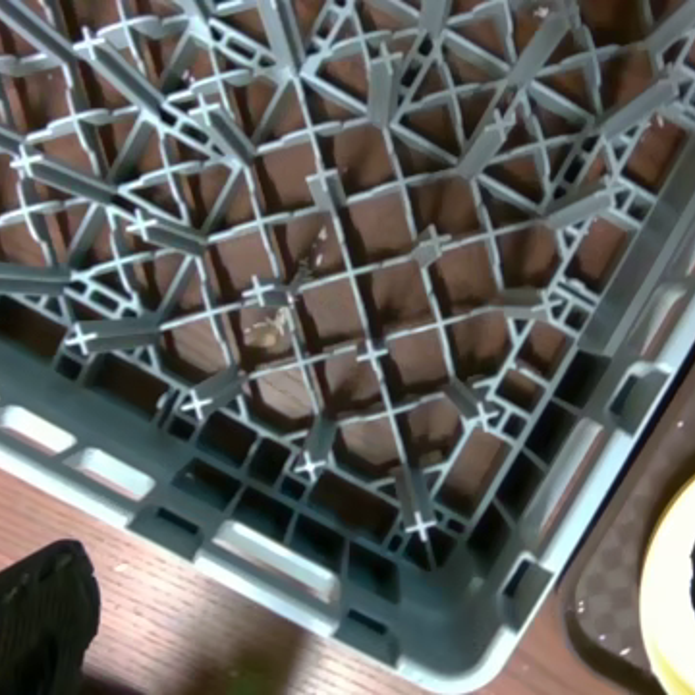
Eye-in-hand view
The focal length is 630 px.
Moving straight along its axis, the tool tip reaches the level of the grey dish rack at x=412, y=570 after 18.1 cm.
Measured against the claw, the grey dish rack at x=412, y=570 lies right.
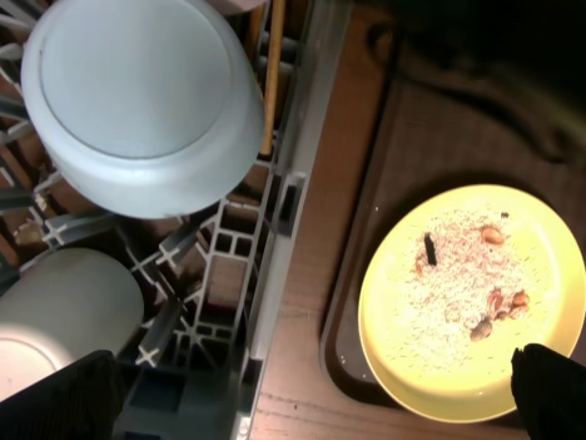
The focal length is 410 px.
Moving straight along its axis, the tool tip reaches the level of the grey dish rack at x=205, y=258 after 17.1 cm.
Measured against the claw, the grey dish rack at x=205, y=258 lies left.
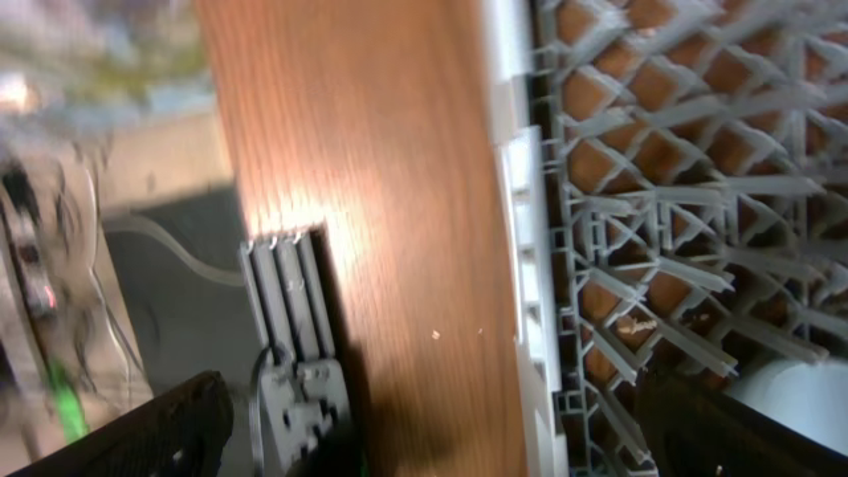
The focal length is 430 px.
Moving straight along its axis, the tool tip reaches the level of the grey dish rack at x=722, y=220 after 22.9 cm.
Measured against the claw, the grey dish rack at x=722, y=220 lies right.
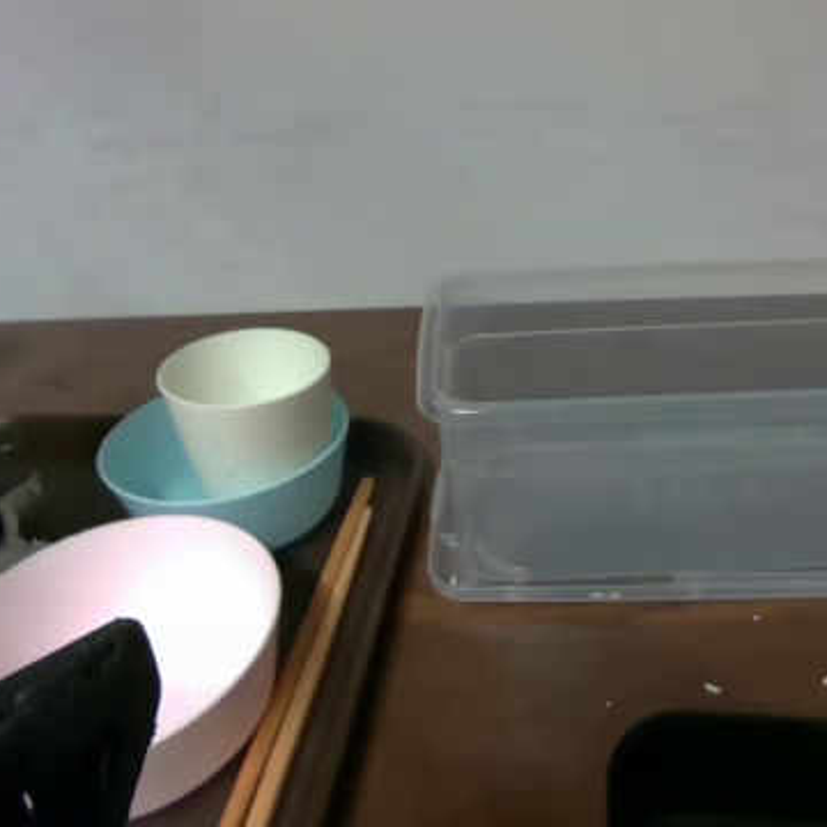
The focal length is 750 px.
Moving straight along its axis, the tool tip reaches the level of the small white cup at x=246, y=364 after 27.1 cm.
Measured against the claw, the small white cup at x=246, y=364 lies left.
